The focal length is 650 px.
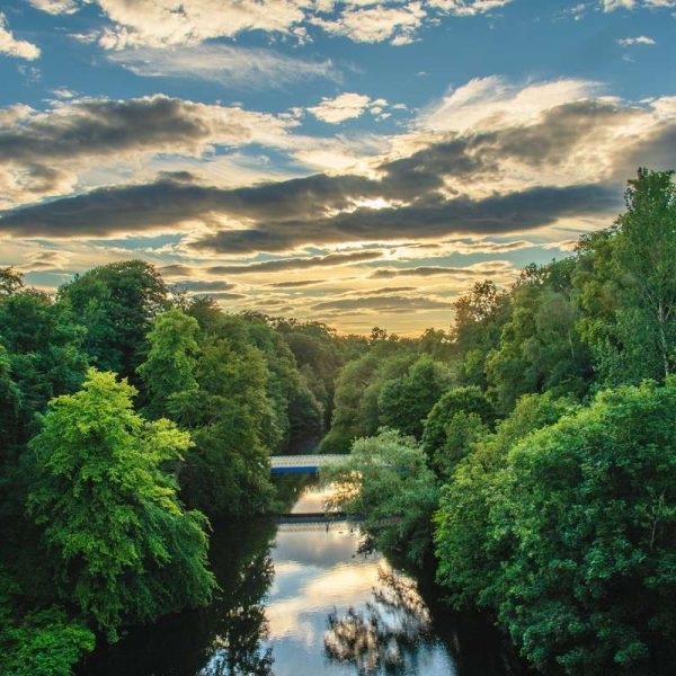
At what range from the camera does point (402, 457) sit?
35.3 meters

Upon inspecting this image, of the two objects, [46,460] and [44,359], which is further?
[44,359]

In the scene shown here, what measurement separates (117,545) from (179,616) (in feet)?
27.3

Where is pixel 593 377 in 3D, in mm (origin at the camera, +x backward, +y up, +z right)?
(-38688, -2382, 15199)

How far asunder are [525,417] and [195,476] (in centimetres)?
2159

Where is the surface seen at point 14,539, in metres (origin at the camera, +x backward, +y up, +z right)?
(-22.64, -7.01, -11.29)

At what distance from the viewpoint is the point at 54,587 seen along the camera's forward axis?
21.8 m

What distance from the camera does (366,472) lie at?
115 feet

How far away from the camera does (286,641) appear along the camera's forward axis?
25188mm

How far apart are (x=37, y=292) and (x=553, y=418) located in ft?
104

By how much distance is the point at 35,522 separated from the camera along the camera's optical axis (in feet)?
68.7

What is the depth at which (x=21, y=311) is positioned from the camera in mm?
27781

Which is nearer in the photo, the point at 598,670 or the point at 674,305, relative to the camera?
the point at 598,670

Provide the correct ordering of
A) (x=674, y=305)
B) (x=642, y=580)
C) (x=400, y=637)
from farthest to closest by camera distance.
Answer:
(x=674, y=305)
(x=400, y=637)
(x=642, y=580)

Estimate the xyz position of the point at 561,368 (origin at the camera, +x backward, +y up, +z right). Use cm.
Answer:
(-3919, -187, 1349)

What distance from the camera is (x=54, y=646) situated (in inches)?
794

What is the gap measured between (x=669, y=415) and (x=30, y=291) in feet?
108

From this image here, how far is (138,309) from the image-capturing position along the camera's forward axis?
45844mm

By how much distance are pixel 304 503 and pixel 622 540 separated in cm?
3764

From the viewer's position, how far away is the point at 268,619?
90.2 ft

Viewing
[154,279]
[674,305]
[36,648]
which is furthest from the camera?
[154,279]

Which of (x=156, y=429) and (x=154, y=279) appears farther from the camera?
(x=154, y=279)

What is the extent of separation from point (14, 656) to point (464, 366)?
46.5 metres
